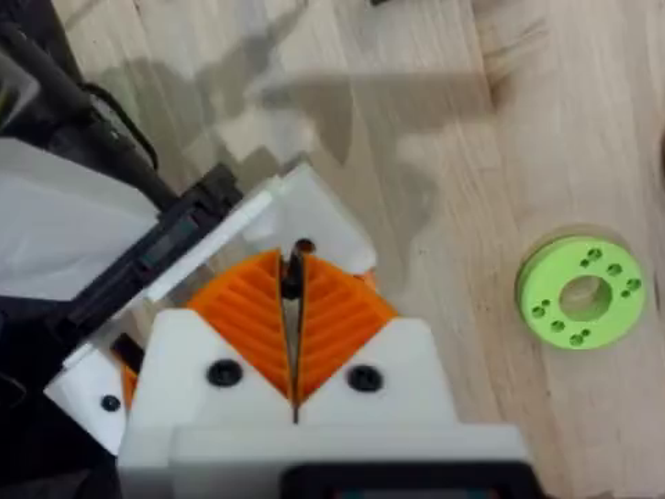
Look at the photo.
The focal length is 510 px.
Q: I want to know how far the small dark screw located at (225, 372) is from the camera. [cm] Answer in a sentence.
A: Measured from the camera, the small dark screw located at (225, 372) is 14 cm away.
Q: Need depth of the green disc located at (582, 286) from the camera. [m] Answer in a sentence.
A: The camera sees the green disc located at (582, 286) at a depth of 0.39 m.
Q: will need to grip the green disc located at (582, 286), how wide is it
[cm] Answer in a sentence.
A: The real width of the green disc located at (582, 286) is roughly 9 cm.
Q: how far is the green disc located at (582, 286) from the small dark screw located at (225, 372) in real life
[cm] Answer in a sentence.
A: The distance from the small dark screw located at (225, 372) to the green disc located at (582, 286) is 36 cm.
